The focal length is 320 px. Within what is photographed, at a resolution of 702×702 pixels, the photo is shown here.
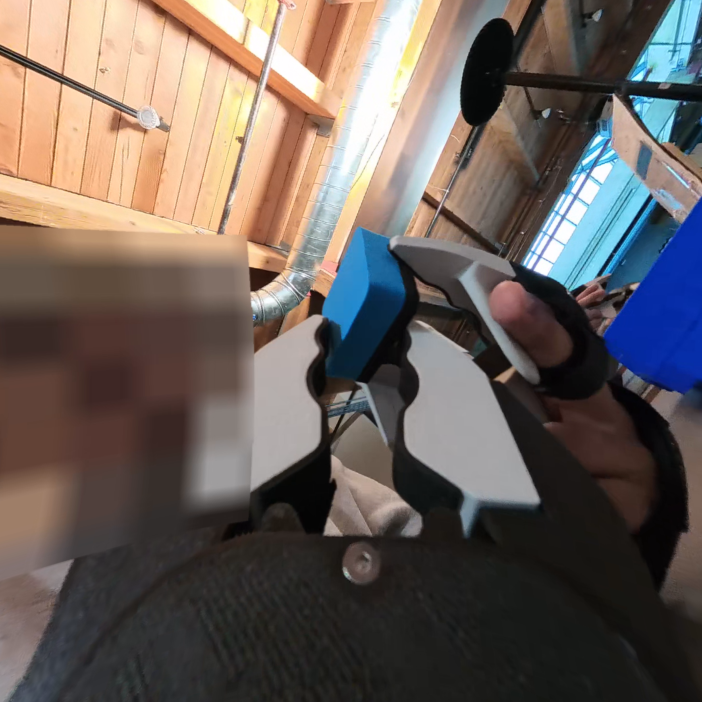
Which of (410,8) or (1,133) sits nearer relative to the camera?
(1,133)

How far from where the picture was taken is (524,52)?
12.487ft

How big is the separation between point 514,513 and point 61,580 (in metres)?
0.300

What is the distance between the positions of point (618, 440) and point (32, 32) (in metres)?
2.628

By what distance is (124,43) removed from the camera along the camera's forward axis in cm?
174.6

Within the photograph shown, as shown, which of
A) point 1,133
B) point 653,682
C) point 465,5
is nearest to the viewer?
point 653,682

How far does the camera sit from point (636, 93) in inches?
44.45

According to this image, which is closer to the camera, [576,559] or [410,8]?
[576,559]

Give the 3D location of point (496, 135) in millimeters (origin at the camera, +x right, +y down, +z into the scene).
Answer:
(2011, -2964, 4258)

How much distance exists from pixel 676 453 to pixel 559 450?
0.378 ft

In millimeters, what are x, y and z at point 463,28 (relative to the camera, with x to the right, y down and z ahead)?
(802, -2284, 2176)

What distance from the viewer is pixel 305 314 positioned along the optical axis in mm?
2950

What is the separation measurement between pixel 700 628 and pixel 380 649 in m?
0.204

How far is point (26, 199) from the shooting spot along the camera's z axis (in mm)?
1546

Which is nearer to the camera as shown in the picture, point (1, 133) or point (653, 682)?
point (653, 682)

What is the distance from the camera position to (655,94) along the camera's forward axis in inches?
43.52

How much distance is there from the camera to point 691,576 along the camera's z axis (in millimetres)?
172

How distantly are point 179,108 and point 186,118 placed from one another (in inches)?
2.52

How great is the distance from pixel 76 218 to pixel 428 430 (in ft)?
7.387

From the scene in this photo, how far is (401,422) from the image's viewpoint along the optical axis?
0.266 feet

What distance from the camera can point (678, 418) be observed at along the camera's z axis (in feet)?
1.176

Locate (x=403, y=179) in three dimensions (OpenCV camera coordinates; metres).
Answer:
(0.424, -1.356, 2.486)

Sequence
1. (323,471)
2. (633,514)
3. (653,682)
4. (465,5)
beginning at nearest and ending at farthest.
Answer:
1. (653,682)
2. (323,471)
3. (633,514)
4. (465,5)
